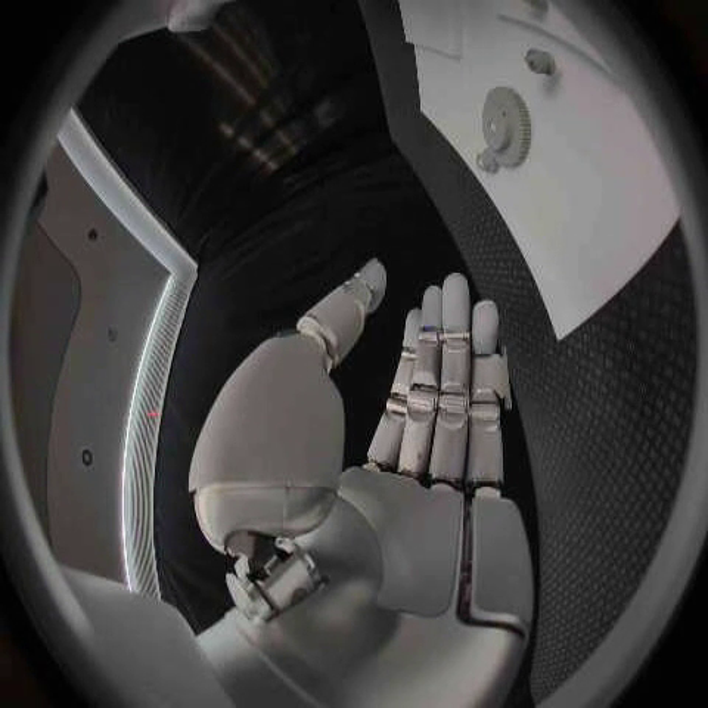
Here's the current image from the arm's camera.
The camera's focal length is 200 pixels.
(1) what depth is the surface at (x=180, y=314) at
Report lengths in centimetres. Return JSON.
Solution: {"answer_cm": 136.5}
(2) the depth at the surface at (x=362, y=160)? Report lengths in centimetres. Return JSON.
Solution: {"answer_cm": 102.1}
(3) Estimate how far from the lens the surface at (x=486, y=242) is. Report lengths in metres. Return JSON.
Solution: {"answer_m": 0.229}
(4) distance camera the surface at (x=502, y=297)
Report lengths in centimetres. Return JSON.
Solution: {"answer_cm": 22.5}
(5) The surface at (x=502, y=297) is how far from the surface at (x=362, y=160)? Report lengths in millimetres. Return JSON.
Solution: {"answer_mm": 1207}
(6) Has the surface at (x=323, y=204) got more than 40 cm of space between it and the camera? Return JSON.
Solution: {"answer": true}
